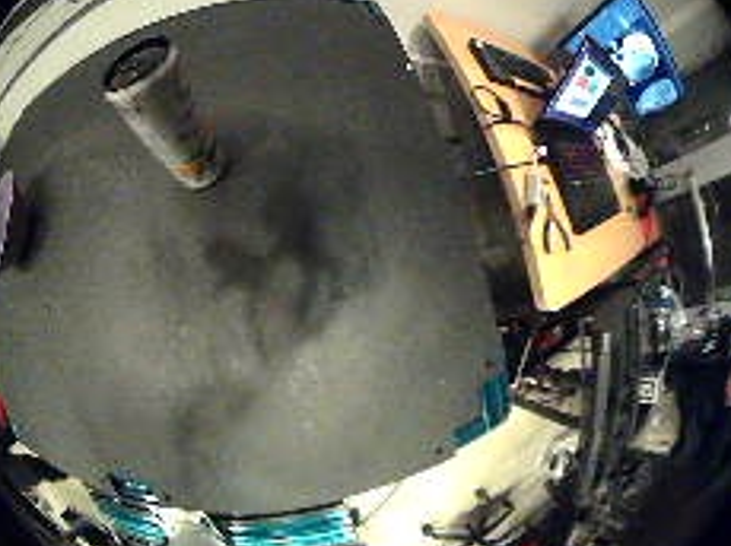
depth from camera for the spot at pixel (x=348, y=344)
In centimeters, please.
25.0 centimetres
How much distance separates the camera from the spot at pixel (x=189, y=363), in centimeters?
20.7 centimetres
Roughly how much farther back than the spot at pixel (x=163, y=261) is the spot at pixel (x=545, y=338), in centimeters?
81.7 centimetres
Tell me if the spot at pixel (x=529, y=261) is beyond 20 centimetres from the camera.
yes
